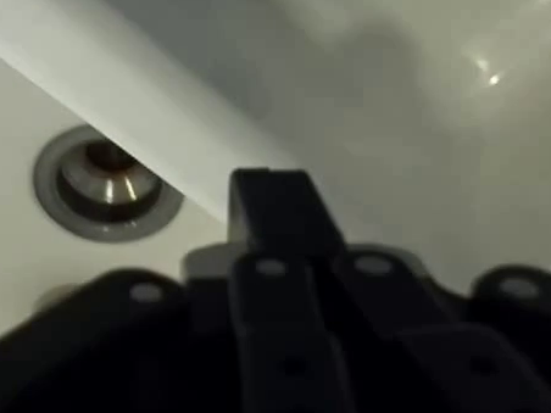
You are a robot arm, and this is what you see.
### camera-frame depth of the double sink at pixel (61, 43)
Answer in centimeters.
Around 38.8 centimeters

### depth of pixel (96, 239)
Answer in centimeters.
Around 69.4 centimeters

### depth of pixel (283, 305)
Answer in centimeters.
Around 12.0 centimeters

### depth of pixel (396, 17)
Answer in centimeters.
Around 59.2 centimeters

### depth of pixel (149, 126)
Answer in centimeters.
Around 42.1 centimeters

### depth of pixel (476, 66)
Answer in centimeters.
Around 61.6 centimeters

